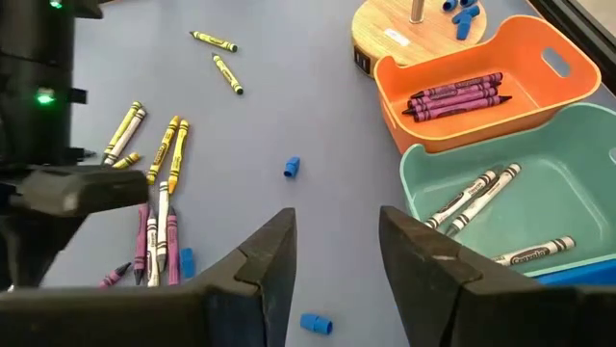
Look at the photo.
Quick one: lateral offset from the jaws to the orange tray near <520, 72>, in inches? 7.6 in right
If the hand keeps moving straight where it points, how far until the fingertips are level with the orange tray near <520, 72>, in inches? 8.5 in
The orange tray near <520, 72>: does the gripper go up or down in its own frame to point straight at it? up
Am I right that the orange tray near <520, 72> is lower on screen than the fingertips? no
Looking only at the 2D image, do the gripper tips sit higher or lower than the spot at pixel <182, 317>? higher
